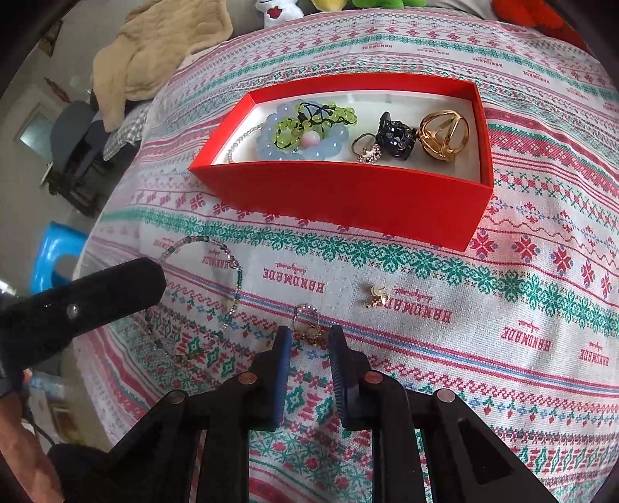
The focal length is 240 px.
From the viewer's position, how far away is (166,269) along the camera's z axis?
18.4 cm

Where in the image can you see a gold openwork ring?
[445,134]

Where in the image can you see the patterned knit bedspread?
[541,310]

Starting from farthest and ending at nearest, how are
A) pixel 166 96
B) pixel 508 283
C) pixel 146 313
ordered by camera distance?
pixel 166 96
pixel 146 313
pixel 508 283

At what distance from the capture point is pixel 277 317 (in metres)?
0.141

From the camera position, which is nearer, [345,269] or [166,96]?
[345,269]

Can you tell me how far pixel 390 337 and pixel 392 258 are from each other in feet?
0.137

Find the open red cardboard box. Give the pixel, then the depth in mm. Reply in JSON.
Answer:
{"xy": [347, 193], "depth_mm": 111}

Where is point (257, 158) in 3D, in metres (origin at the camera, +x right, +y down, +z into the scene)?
(-0.035, -0.075, 0.142)

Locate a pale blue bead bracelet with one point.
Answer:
(306,151)

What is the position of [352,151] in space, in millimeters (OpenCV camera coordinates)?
(23, -68, 121)

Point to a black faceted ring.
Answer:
[396, 135]

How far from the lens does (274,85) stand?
0.482 ft

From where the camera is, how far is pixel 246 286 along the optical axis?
6.05 inches

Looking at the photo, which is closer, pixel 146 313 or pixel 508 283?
pixel 508 283

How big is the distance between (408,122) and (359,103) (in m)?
0.039

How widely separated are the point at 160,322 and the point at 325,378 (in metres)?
0.149

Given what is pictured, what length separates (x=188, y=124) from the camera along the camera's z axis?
0.939ft

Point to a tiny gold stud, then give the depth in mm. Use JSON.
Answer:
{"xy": [377, 296], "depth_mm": 121}

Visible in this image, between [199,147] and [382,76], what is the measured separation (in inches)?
8.12

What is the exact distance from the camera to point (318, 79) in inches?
5.19

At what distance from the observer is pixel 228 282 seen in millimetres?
161

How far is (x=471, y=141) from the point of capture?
0.088 meters
